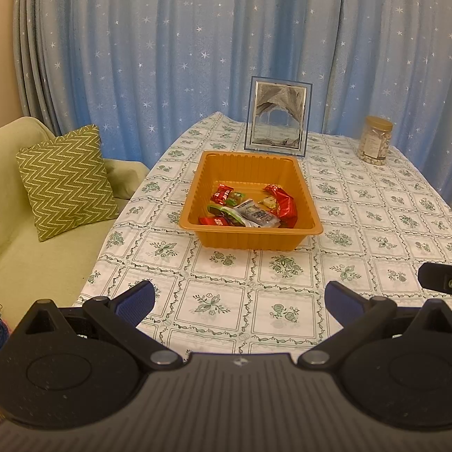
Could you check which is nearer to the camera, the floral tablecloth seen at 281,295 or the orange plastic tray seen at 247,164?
The floral tablecloth.
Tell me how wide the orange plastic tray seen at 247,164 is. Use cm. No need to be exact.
22 centimetres.
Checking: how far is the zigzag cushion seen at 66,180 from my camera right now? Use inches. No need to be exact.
33 inches.
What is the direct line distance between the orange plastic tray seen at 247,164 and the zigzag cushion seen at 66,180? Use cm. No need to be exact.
73 centimetres.
